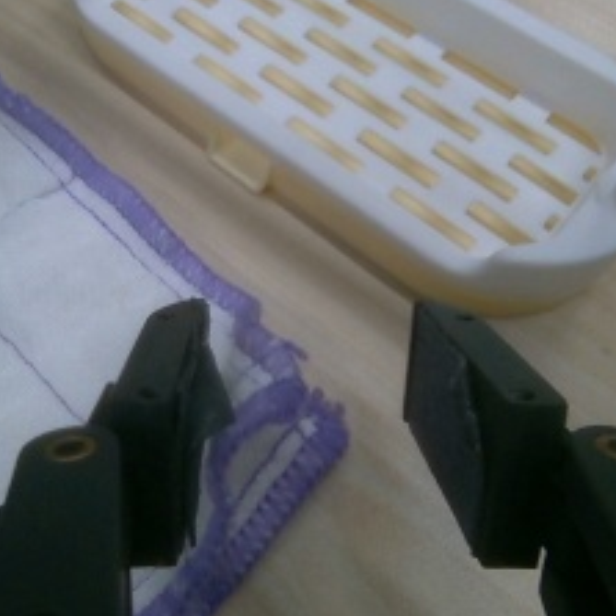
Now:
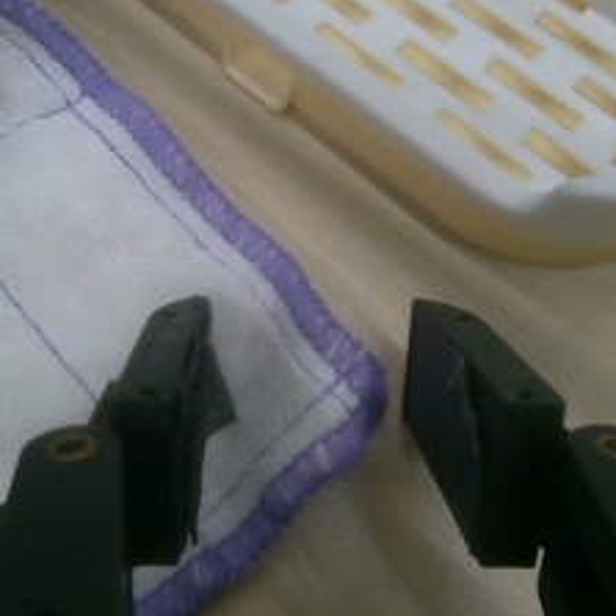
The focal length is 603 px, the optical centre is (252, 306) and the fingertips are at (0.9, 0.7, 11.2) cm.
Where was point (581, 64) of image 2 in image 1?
[513, 143]
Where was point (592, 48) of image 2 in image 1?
[523, 129]
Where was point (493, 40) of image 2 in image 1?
[438, 125]
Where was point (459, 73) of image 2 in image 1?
[411, 155]
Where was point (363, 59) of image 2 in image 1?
[327, 147]
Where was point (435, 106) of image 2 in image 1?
[390, 185]
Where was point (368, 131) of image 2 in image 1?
[336, 208]
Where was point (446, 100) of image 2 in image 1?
[400, 180]
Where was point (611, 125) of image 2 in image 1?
[542, 195]
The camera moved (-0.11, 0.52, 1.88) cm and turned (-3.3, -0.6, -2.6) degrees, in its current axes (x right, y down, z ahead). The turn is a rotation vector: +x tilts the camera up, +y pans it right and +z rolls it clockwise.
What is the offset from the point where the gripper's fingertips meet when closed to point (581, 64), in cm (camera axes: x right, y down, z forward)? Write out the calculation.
In image 1: (513, 143)
Lens distortion: small
Without the rotation = (513, 143) rotated by (3.3, 0.6, 2.6) degrees = (533, 117)
Parallax in y = 117 - 64 = 53 px
Pixels from centre = 117 - 306 = -189 px
Depth = (focal length × move down - pixels from centre × move ahead) / parallax = (603 × 0.52 - (-189) × 1.88) / 53 = (313.56 - (-355.32)) / 53 = 668.88 / 53 = 12.6 cm
Right of the camera = (x - centre x) × depth / focal length = (581 - 252) × 12.6 / 603 = 6.9 cm
Down from the camera = (y - centre y) × depth / focal length = (64 - 306) × 12.6 / 603 = -5.1 cm
From the fingertips = (right, down, depth) - fingertips = (6.9, -5.1, 12.6) - (0.9, 0.7, 11.2) = (6.0, -5.8, 1.4) cm
Between the fingers? no
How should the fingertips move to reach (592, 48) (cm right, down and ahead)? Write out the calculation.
In image 1: (523, 129)
Lens distortion: small
Without the rotation = (523, 129) rotated by (3.3, 0.6, 2.6) degrees = (544, 103)
Parallax in y = 103 - 48 = 55 px
Pixels from centre = 103 - 306 = -203 px
Depth = (focal length × move down - pixels from centre × move ahead) / parallax = (603 × 0.52 - (-203) × 1.88) / 55 = (313.56 - (-381.64)) / 55 = 695.2 / 55 = 12.6 cm
Right of the camera = (x - centre x) × depth / focal length = (592 - 252) × 12.6 / 603 = 7.1 cm
Down from the camera = (y - centre y) × depth / focal length = (48 - 306) × 12.6 / 603 = -5.4 cm
From the fingertips = (right, down, depth) - fingertips = (7.1, -5.4, 12.6) - (0.9, 0.7, 11.2) = (6.2, -6.1, 1.4) cm
Between the fingers? no
